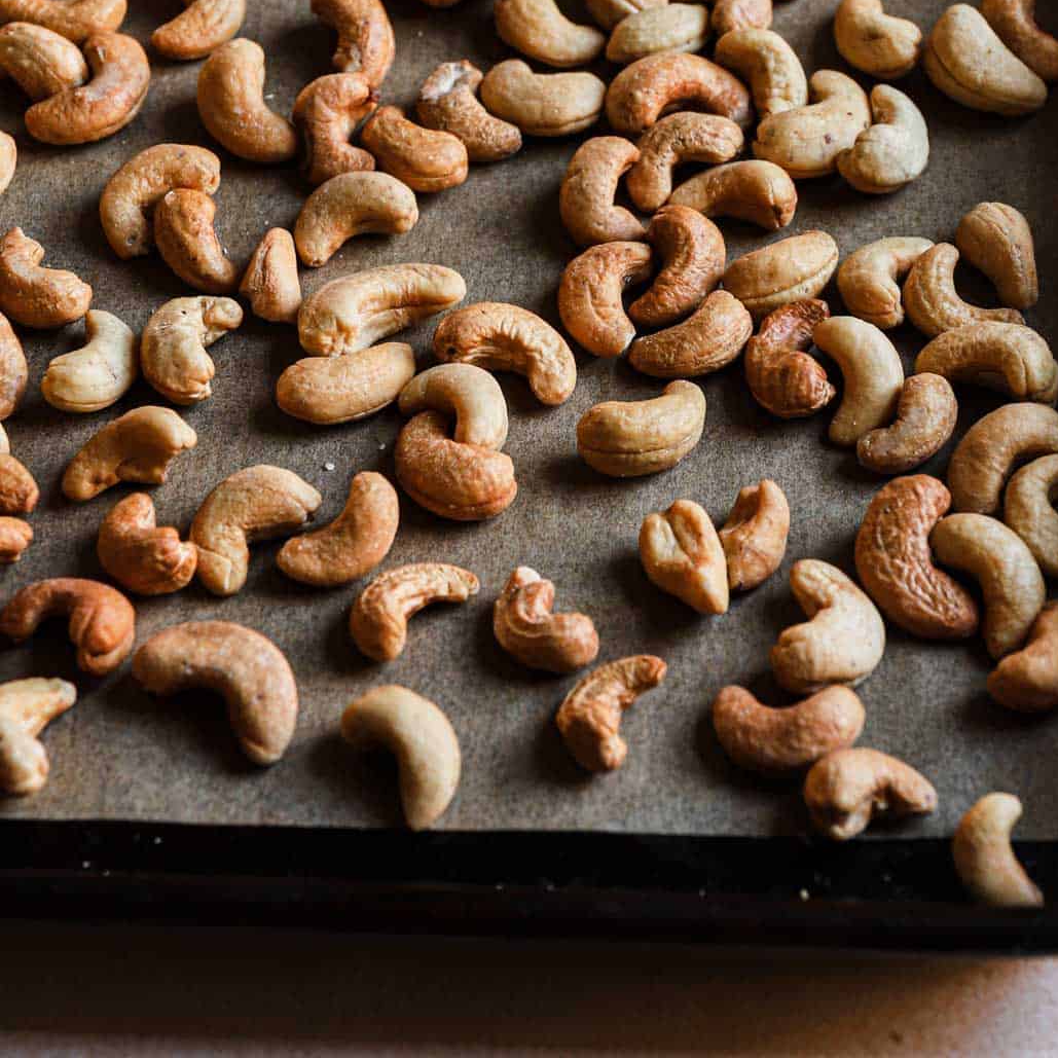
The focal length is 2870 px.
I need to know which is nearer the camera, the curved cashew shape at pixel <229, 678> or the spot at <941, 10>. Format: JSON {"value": "curved cashew shape at pixel <229, 678>"}
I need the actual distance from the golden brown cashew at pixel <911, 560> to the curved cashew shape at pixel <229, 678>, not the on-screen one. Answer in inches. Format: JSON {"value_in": 4.3}
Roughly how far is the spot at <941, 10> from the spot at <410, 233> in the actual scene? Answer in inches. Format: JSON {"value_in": 4.3}
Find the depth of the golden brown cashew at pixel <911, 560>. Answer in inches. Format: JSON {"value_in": 18.3}
